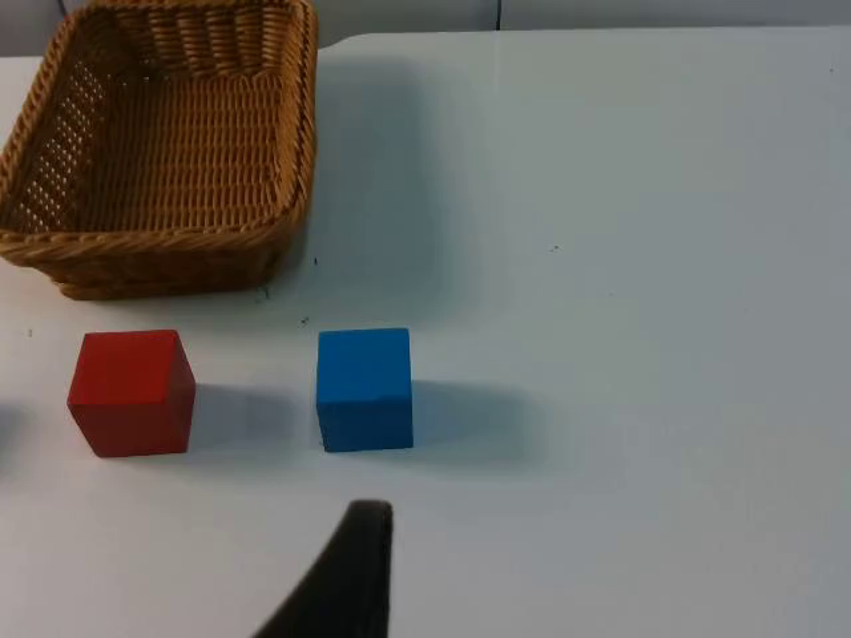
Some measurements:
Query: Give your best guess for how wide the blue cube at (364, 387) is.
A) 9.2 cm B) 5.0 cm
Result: B) 5.0 cm
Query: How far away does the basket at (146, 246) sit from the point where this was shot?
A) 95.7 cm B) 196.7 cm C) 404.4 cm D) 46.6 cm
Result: D) 46.6 cm
